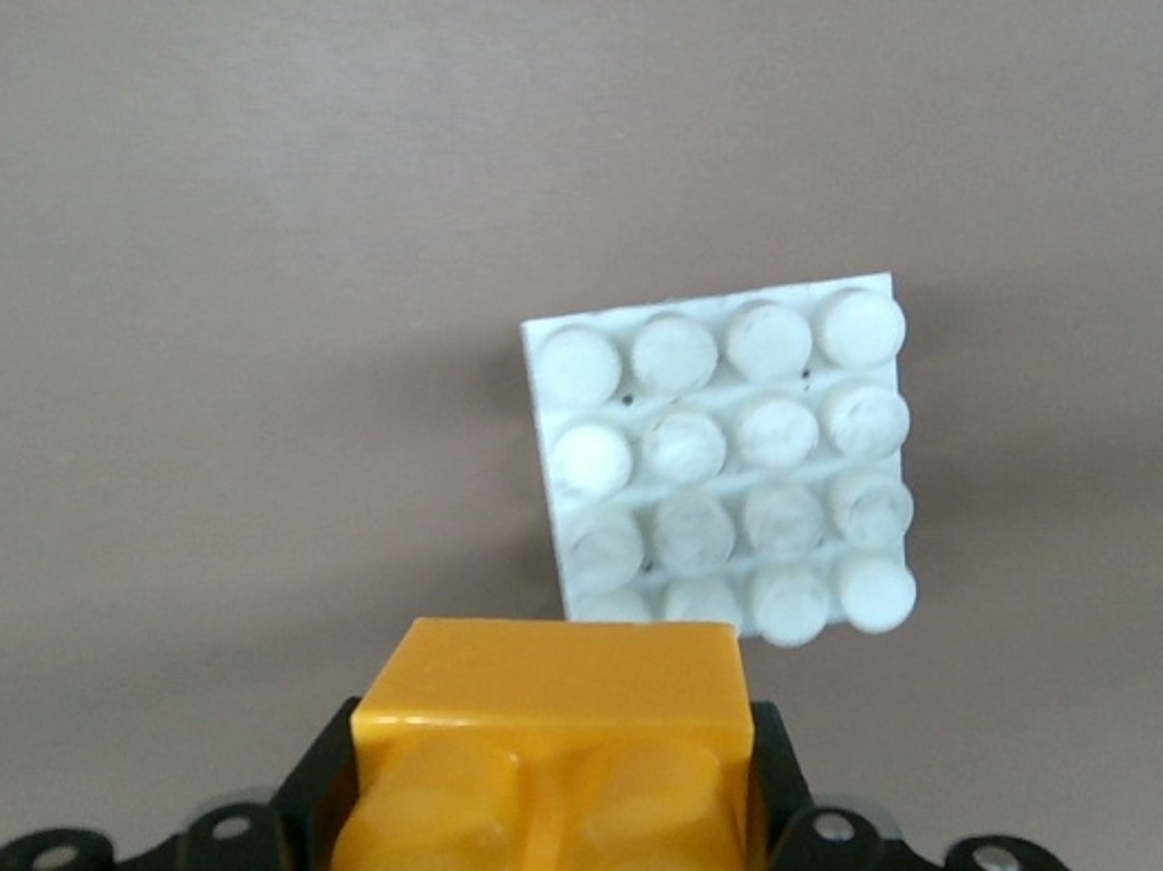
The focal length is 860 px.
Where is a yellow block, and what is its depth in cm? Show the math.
Pixel: (566, 759)
Endpoints: (360, 777), (747, 777)
Apparent size = 747 - 360 = 387 px
True size ≈ 6.0 cm
Depth = focal length × true size / apparent size = 860 × 6.0 / 387 = 13.3 cm
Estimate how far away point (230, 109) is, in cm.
26.8
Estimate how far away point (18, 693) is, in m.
0.308
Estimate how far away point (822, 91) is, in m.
0.283
